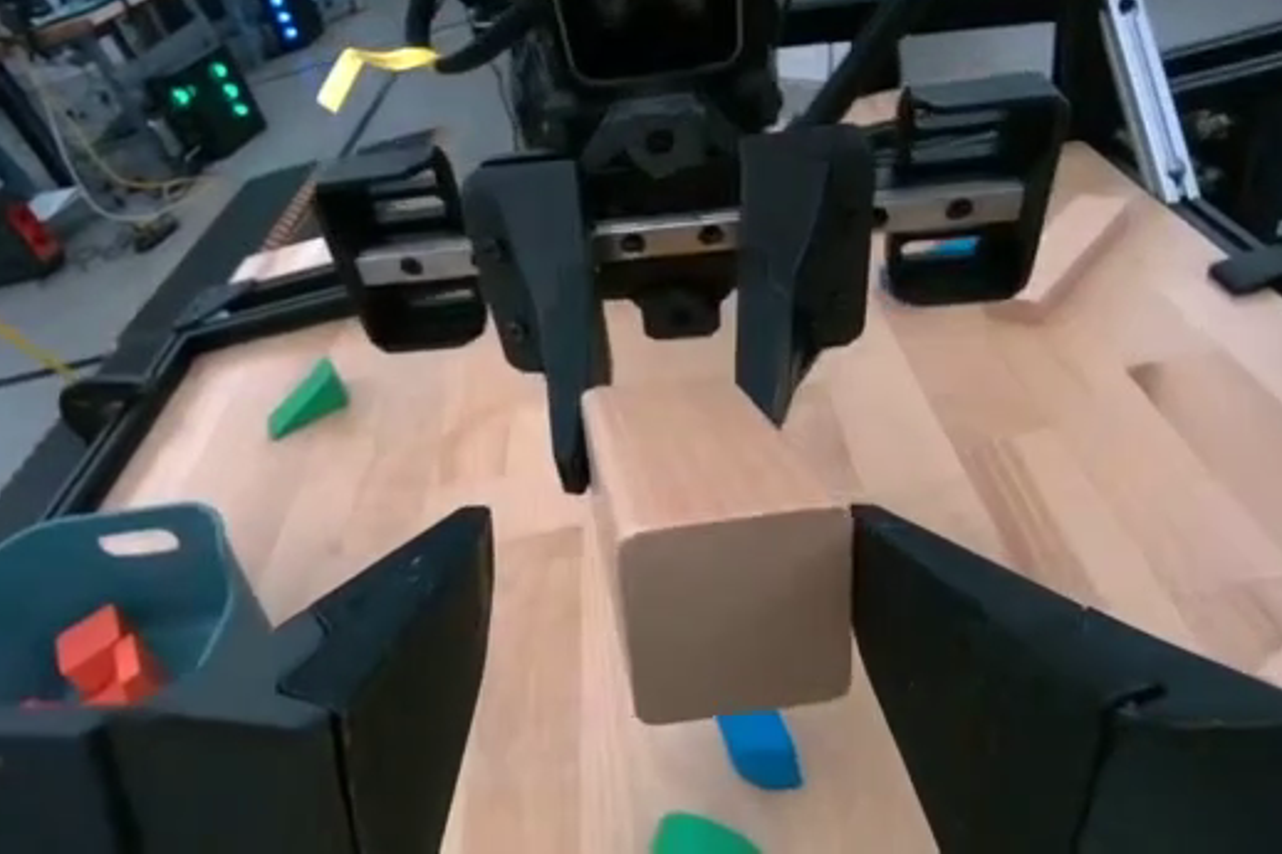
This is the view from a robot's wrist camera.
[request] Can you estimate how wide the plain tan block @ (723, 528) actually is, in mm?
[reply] The plain tan block @ (723, 528): about 31 millimetres.
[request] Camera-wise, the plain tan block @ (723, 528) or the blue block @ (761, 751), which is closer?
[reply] Looks like the plain tan block.
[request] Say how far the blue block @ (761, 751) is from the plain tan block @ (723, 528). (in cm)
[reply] They're about 20.2 centimetres apart.
